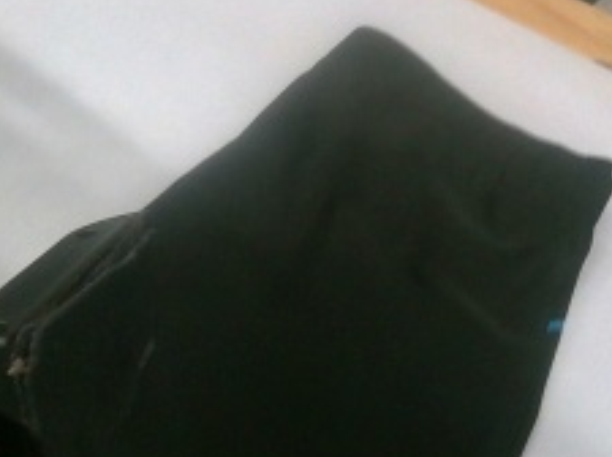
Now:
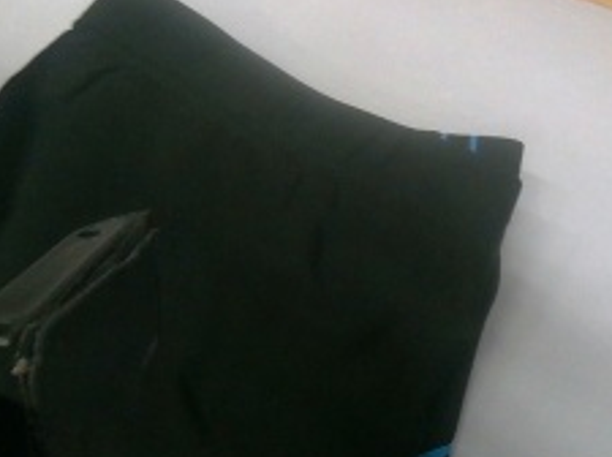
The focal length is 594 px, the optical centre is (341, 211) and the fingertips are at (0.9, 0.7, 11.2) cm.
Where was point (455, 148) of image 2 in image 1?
[572, 163]
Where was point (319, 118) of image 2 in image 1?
[488, 132]
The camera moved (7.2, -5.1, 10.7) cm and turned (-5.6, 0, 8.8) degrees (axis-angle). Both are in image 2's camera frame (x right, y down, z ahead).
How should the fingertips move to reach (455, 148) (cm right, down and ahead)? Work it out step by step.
In image 1: (572, 163)
Lens distortion: small
With the camera's turn undone = (572, 163) rotated by (5.6, 0, -8.8) degrees = (561, 69)
Disparity in x = 561 - 455 = 106 px
Pixels from centre = 561 - 341 = 220 px
Depth = (focal length * move right - pixels from centre * move ahead) / disparity = (594 * 7.2 - 220 * 10.7) / 106 = (4276.8 - 2354) / 106 = 1922.8 / 106 = 18.1 cm
Right of the camera = (x - centre x) * depth / focal length = (455 - 341) * 18.1 / 594 = 3.5 cm
Down from the camera = (y - centre y) * depth / focal length = (148 - 211) * 18.1 / 594 = -1.9 cm
Offset = (right, down, depth) - fingertips = (3.5, -1.9, 18.1) - (0.9, 0.7, 11.2) = (2.6, -2.6, 6.9) cm
If I closed now, would that point be between the fingertips? no
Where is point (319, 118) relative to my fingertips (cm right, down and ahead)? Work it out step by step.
In image 1: (488, 132)
Lens distortion: small
With the camera's turn undone = (488, 132) rotated by (5.6, 0, -8.8) degrees = (472, 50)
Disparity in x = 472 - 319 = 153 px
Pixels from centre = 472 - 341 = 131 px
Depth = (focal length * move right - pixels from centre * move ahead) / disparity = (594 * 7.2 - 131 * 10.7) / 153 = (4276.8 - 1401.7) / 153 = 2875.1 / 153 = 18.8 cm
Right of the camera = (x - centre x) * depth / focal length = (319 - 341) * 18.8 / 594 = -0.7 cm
Down from the camera = (y - centre y) * depth / focal length = (118 - 211) * 18.8 / 594 = -2.9 cm
Offset = (right, down, depth) - fingertips = (-0.7, -2.9, 18.8) - (0.9, 0.7, 11.2) = (-1.6, -3.6, 7.6) cm
If I closed now, would that point be between the fingertips? no
